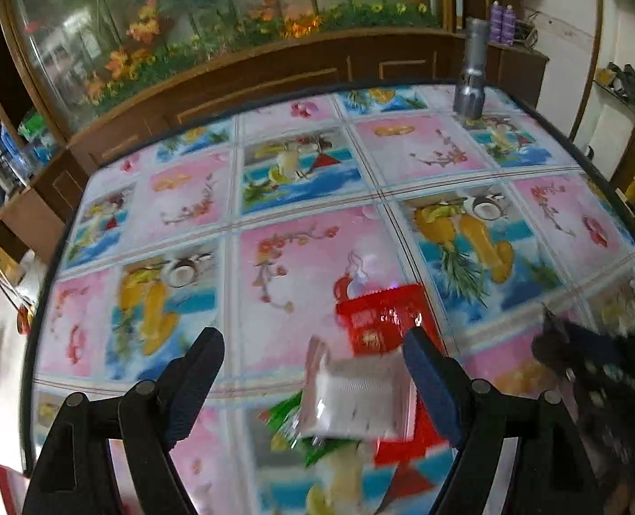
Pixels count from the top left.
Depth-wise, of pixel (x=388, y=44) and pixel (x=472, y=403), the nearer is pixel (x=472, y=403).
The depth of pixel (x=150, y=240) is 10.2 in.
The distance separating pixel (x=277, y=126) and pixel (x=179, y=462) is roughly 15.1 in.
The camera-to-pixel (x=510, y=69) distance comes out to 32.0 in.
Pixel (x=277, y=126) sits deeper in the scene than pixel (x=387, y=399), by 8.3 in.
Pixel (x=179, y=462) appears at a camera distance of 5.3 in.
